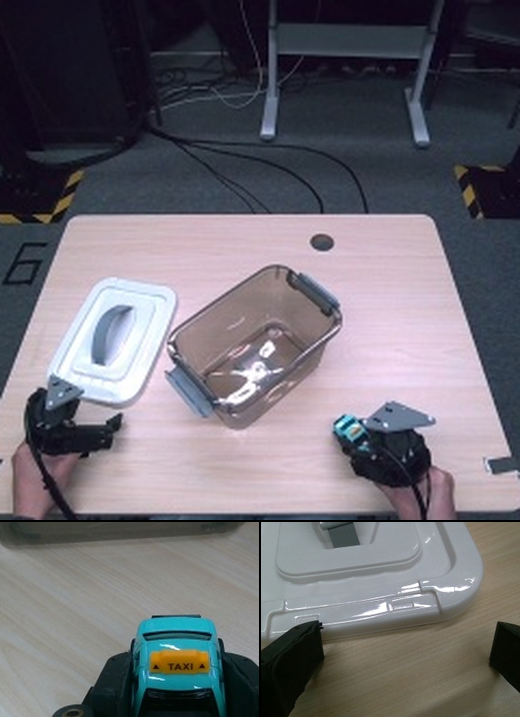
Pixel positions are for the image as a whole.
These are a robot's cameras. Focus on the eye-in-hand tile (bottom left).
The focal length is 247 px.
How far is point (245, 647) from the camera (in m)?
0.14
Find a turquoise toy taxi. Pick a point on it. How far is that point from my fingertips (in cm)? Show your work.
Where the fingertips would meet: at (175, 674), depth: about 11.2 cm
Turquoise toy taxi: at (177, 701), depth: about 8.3 cm
Ahead = object depth - fingertip depth = 8.3 - 11.2 = -2.9 cm
Right of the fingertips: about -0.2 cm
Down from the fingertips: about 0.7 cm
Total distance = sqrt(ahead^2 + right^2 + down^2) = sqrt((-2.9)^2 + (-0.2)^2 + 0.7^2) = 3.0 cm
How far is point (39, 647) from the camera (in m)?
0.14
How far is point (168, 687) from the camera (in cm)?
8.3
